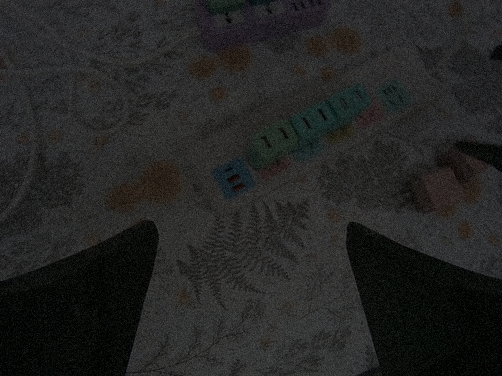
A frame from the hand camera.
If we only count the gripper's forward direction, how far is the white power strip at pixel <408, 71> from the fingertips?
25.8 centimetres.
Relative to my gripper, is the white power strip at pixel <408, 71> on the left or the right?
Right.
